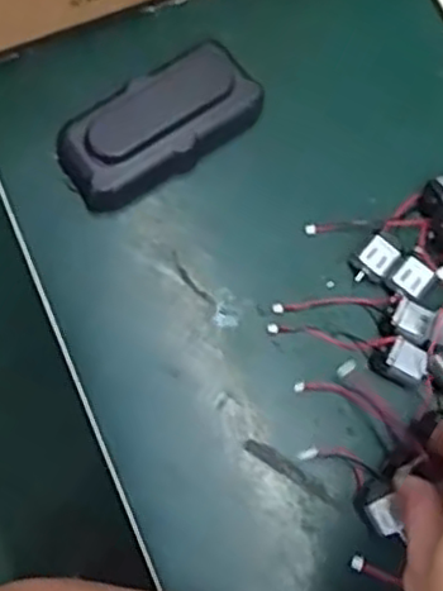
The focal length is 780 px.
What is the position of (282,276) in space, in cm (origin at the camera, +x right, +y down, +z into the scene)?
(3.1, -1.0, 40.6)

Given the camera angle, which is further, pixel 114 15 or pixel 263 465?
pixel 114 15

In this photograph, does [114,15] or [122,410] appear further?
[114,15]

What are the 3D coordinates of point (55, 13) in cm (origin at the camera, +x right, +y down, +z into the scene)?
(-8.6, -14.5, 39.5)

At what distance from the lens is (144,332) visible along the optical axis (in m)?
0.390

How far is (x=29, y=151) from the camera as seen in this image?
0.406 metres

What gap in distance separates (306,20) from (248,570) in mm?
298

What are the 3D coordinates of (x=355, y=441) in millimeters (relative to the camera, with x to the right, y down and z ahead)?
(64, 71, 385)

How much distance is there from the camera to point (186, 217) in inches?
16.12

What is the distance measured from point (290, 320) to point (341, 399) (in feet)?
0.151

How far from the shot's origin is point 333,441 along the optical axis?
0.384 metres

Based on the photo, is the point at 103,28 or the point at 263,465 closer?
the point at 263,465

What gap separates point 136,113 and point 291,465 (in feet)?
0.628

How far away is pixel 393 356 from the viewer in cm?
38.2

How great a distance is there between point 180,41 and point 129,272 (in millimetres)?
131

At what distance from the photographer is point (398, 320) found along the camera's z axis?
1.270ft

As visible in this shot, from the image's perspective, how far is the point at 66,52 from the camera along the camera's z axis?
0.416 m

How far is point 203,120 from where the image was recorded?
399 millimetres

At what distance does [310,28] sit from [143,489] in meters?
0.270

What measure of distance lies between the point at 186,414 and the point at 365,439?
88mm

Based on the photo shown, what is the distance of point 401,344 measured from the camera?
382 millimetres
